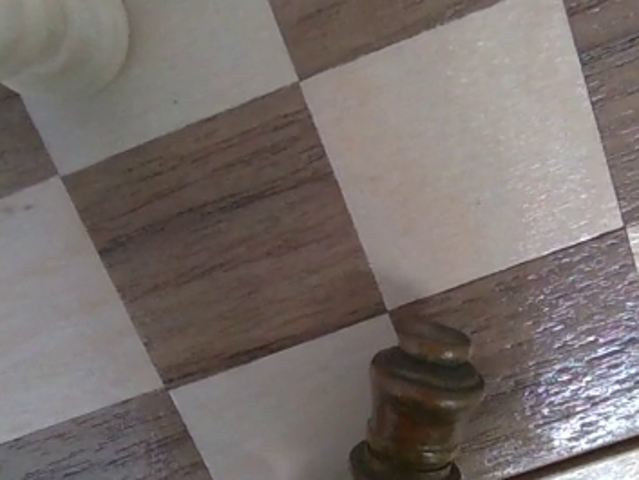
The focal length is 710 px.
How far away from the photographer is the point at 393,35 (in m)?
0.081

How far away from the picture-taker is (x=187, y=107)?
0.084 metres

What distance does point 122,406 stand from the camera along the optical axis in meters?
0.094

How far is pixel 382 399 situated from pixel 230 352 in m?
0.022

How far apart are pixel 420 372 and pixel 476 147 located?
0.088 feet

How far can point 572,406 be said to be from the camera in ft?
0.295

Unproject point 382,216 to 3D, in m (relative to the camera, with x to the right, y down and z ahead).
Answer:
(0.008, -0.003, 0.086)

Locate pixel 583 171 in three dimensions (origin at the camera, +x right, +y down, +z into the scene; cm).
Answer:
(3.1, -0.8, 8.3)

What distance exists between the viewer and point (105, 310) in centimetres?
9.1

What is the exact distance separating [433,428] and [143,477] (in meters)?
0.043

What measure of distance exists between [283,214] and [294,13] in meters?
0.023

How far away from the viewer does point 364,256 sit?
0.087 m

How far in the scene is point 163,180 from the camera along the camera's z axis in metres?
0.086

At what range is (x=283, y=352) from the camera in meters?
0.091

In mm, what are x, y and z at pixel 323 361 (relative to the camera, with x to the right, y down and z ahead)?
(1, 16, 91)

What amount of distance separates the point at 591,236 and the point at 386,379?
31 mm

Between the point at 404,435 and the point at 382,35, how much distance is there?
4.5 centimetres

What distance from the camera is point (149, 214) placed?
0.087 meters
